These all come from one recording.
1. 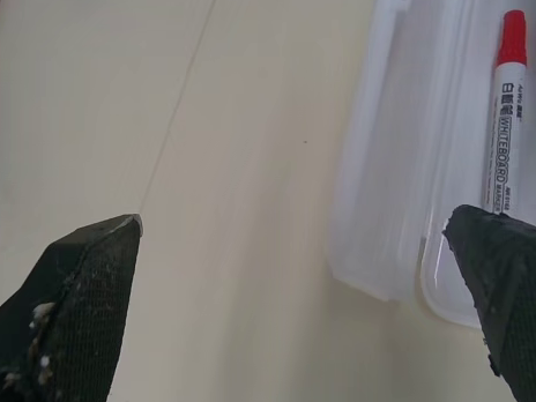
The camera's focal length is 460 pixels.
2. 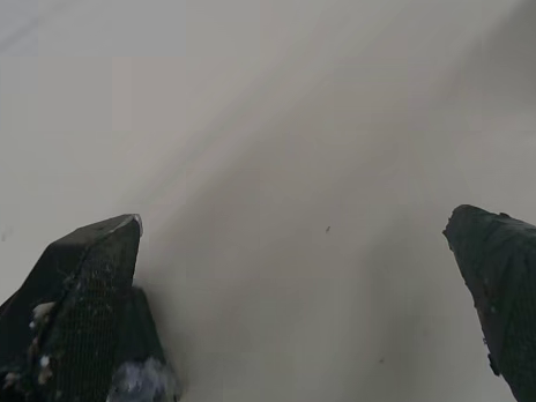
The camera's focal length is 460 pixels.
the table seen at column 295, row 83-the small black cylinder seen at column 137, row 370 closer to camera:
the small black cylinder
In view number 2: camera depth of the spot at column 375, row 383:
13 centimetres
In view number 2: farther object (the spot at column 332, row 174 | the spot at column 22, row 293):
the spot at column 332, row 174
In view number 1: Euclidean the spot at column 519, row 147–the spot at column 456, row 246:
15 centimetres
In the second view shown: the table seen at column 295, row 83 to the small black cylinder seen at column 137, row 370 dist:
11 centimetres
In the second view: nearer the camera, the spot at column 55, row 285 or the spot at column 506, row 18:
the spot at column 55, row 285
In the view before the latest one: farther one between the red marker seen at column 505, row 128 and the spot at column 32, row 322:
the red marker seen at column 505, row 128
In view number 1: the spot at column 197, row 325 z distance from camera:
26 centimetres
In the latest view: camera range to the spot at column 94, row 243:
8 centimetres
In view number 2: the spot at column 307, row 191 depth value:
16 centimetres
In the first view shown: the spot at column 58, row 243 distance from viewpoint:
8 centimetres
